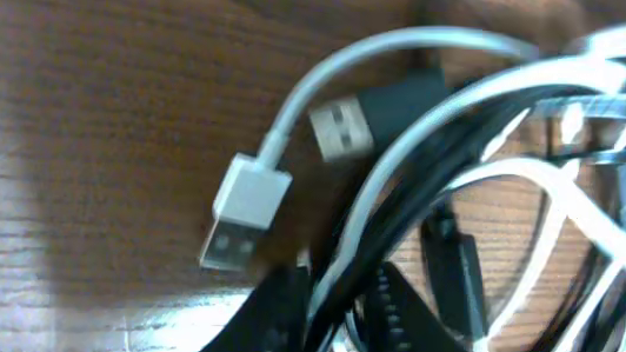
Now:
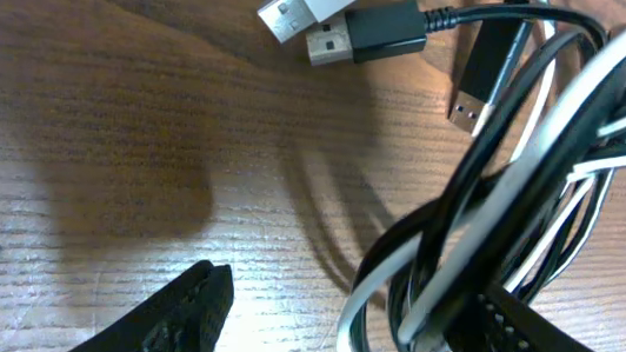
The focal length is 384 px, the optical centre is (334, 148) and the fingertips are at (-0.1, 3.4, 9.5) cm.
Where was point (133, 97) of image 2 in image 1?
[101, 48]
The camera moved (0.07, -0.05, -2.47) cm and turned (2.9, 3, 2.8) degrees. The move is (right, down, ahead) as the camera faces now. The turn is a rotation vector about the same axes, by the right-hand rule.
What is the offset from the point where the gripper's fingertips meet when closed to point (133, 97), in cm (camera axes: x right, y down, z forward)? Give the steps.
In image 1: (101, 48)
Lens distortion: small
Corrected for the turn = (101, 48) rotated by (-2.9, -3, -2.8) degrees = (71, 78)
Shift in x = 71 − 133 = -62 px
Pixels from centre = 71 − 334 = -263 px
Depth = (focal length × move right − pixels from centre × move ahead) ÷ shift = (384 × 0.07 − (-263) × (-2.47)) ÷ (-62) = (26.88 − 649.61) ÷ (-62) = -622.73 ÷ (-62) = 10.0 cm
Right of the camera = (x − centre x) × depth ÷ focal length = (133 − 334) × 10.0 ÷ 384 = -5.2 cm
Down from the camera = (y − centre y) × depth ÷ focal length = (97 − 148) × 10.0 ÷ 384 = -1.3 cm
Offset = (right, down, depth) − fingertips = (-5.2, -1.3, 10.0) − (-0.1, 3.4, 9.5) = (-5.1, -4.7, 0.5) cm
Would closing now pinch that exact spot? no
